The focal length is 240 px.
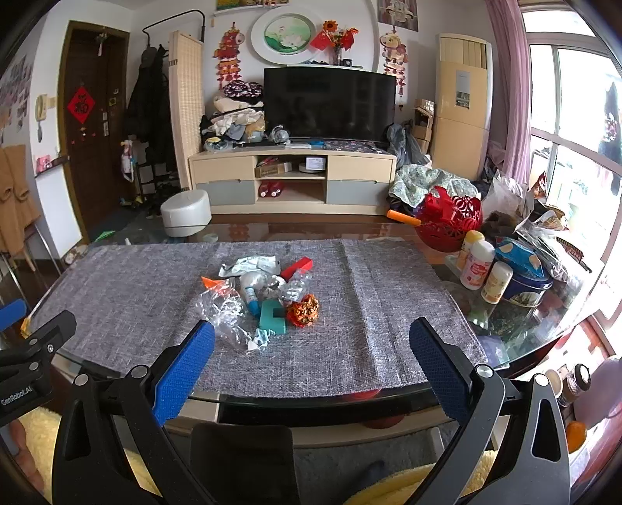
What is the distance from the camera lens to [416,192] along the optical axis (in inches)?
60.03

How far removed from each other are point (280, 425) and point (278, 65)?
2252 millimetres

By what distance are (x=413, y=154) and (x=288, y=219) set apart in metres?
1.07

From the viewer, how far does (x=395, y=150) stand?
1.60 metres

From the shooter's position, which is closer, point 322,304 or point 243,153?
point 322,304

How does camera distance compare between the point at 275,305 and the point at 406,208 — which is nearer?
the point at 275,305

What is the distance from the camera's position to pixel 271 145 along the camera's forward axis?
63.08 inches

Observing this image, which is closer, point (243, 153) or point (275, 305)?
point (275, 305)

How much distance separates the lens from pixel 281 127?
1637 millimetres

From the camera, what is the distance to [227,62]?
146.9 cm

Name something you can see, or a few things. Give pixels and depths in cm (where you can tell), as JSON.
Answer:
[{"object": "blue tin", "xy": [524, 287]}, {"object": "red basket", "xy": [451, 221], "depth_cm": 51.9}]

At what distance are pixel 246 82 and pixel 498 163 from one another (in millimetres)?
2175

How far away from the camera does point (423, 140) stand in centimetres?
156.0

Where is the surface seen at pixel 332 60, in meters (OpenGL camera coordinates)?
(0.188, 1.650, -1.520)

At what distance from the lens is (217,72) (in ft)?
4.96

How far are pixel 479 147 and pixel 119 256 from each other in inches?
86.67

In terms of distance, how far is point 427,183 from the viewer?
155.3 cm

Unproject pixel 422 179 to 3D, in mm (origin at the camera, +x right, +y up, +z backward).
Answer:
(819, 562, -1561)
